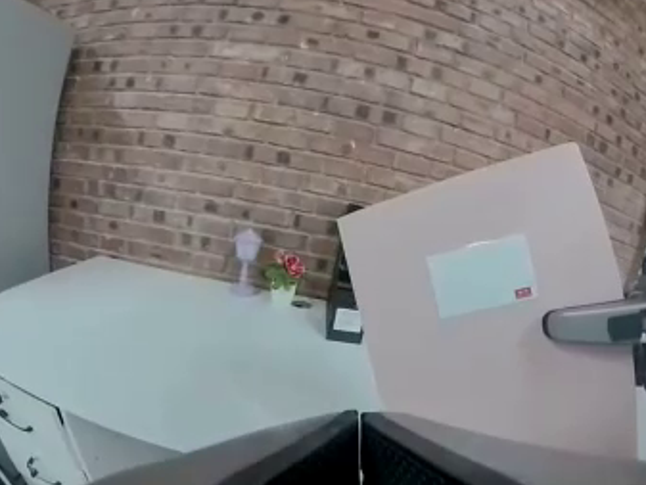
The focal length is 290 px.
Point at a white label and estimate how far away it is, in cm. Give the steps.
Location: (489, 301)
Edges: (431, 286), (532, 265)
Size in pixels = √((532 − 431)² + (286 − 265)²) = 103 px
Real size ≈ 9.0 cm
Depth = focal length × real size / size in pixels = 290 × 9.0 / 103 = 25.3 cm
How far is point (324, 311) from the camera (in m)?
0.828
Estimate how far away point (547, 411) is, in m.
0.211
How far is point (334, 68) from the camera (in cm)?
72.7
